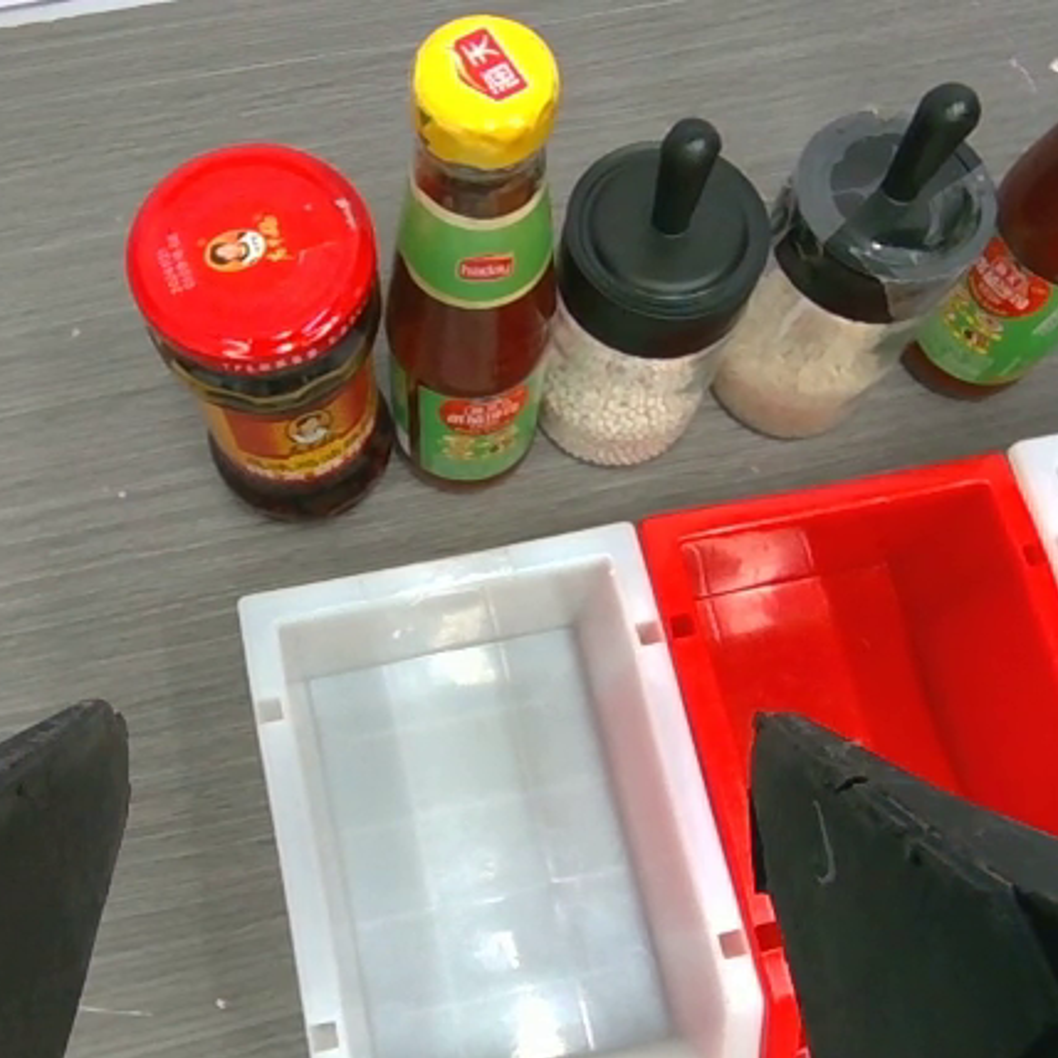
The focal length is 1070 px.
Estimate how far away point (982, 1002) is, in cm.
8.5
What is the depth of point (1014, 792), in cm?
34.3
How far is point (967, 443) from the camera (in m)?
0.416
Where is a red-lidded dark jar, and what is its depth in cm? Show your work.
Position in the image: (255, 233)
Opposite edges: (157, 341), (377, 323)
Size in the image = sqrt((377 - 157)^2 + (341 - 323)^2) = 221 px
Actual size: about 5.8 cm
Depth = focal length * actual size / size in the image = 1070 * 5.8 / 221 = 28.1 cm
